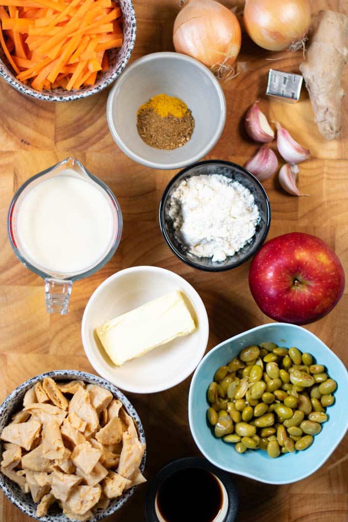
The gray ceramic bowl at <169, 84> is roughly 4.0 in across.
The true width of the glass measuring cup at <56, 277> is 3.7 in.
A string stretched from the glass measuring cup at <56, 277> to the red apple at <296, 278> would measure 7.9 in.
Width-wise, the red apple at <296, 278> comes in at 3.1 in.
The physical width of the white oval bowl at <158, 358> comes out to 4.2 in.
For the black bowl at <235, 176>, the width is 3.7 in.
